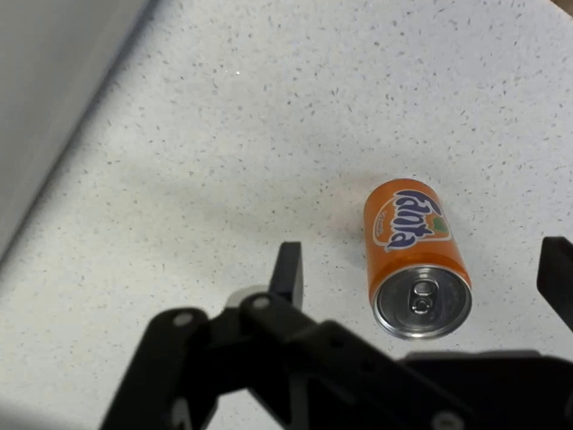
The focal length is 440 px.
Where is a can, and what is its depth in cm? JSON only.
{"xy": [415, 268], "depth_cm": 23.2}
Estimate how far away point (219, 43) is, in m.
0.275
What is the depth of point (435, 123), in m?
0.296
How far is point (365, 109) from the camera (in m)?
0.292
